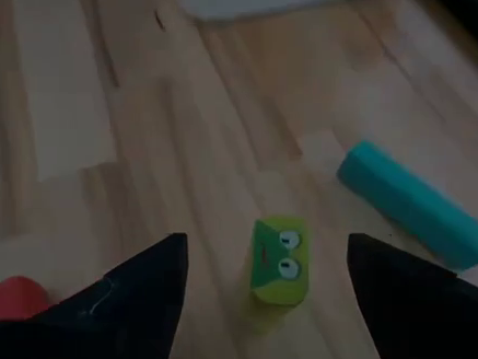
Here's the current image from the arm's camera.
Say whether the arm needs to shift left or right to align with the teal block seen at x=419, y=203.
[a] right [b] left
a
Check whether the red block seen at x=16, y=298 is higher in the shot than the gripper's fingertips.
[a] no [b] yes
a
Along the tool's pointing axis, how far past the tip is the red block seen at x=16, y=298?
0.7 in.
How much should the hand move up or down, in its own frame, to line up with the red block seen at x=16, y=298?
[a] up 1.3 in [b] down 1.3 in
b
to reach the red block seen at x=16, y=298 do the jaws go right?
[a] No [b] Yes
a
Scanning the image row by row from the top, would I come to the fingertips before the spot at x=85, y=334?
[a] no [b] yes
b
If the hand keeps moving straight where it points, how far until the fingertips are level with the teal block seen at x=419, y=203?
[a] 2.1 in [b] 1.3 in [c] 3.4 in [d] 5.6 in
a
